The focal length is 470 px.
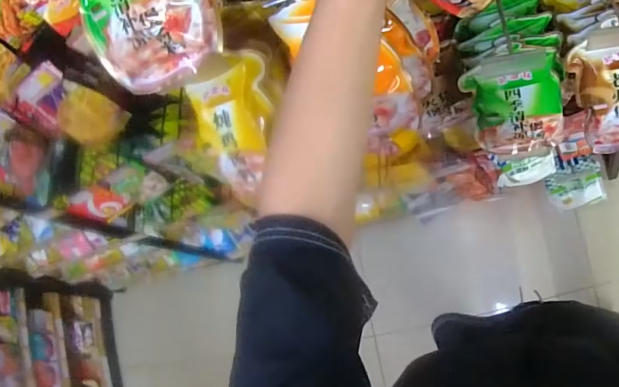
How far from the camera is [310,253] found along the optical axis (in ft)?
1.055

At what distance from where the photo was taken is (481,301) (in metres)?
1.448

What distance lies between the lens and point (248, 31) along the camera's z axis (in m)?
0.534

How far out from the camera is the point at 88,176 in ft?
3.704

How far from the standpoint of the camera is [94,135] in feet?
3.060

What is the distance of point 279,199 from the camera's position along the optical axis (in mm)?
335

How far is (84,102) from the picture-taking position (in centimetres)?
87.5

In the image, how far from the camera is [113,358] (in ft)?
7.333

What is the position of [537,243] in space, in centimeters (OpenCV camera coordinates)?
(73.2, 16.8, 137.4)

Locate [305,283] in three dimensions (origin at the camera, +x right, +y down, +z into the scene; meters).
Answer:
(-0.004, 0.059, 0.306)

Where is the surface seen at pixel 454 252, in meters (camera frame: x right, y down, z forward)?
(0.493, 0.204, 1.542)

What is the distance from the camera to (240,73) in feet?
1.635
